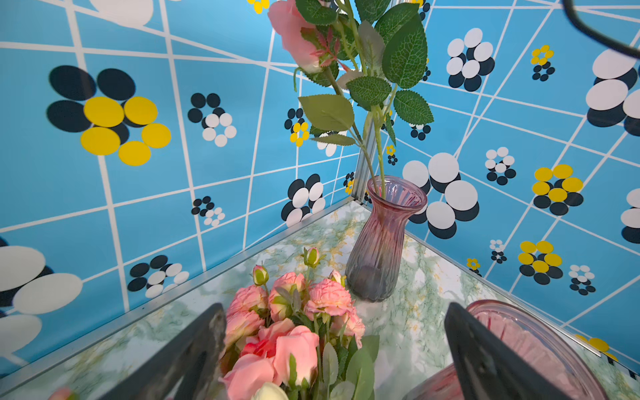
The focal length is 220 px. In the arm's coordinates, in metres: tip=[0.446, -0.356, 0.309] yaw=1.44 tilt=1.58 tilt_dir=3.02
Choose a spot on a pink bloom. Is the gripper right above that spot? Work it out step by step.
Pink bloom: pixel (301, 342)
Where the gripper would land: below the picture
Error right in the picture ≈ -0.007 m
Error up in the picture ≈ 0.102 m
Picture right, in the arm's axes = (cos(yaw), sin(yaw)) = (cos(1.44), sin(1.44)) = (0.130, 0.991)
Picture up, in the arm's axes = (-sin(yaw), cos(yaw)) = (-0.991, 0.130)
Move = error right × picture right + error up × picture up = -0.007 × (0.130, 0.991) + 0.102 × (-0.991, 0.130) = (-0.102, 0.006) m
New position = tip + move = (0.446, -0.356) + (-0.102, 0.006) = (0.344, -0.350) m
Length of the move = √((-0.102)² + 0.006²) = 0.102 m
Lined up (within 0.02 m)? 0.102 ≥ 0.02, so no
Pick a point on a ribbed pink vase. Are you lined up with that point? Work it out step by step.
Ribbed pink vase: pixel (376, 253)
Where the gripper would land: below the picture
Error right in the picture ≈ 0.108 m
Error up in the picture ≈ 0.244 m
Picture right, in the arm's axes = (cos(yaw), sin(yaw)) = (cos(1.44), sin(1.44)) = (0.130, 0.991)
Picture up, in the arm's axes = (-sin(yaw), cos(yaw)) = (-0.991, 0.130)
Move = error right × picture right + error up × picture up = 0.108 × (0.130, 0.991) + 0.244 × (-0.991, 0.130) = (-0.228, 0.139) m
New position = tip + move = (0.446, -0.356) + (-0.228, 0.139) = (0.218, -0.217) m
Length of the move = √((-0.228)² + 0.139²) = 0.267 m
Lined up (within 0.02 m)? 0.267 ≥ 0.02, so no
